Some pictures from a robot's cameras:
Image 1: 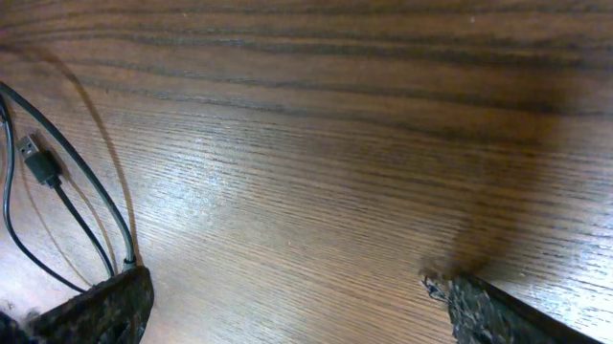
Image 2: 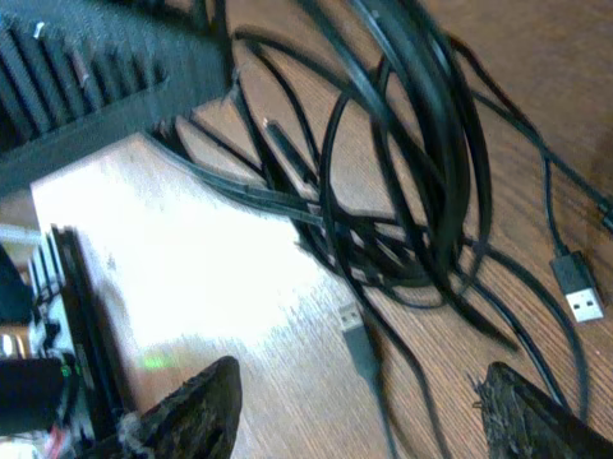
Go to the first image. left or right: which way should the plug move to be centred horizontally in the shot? right
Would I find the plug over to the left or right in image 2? right
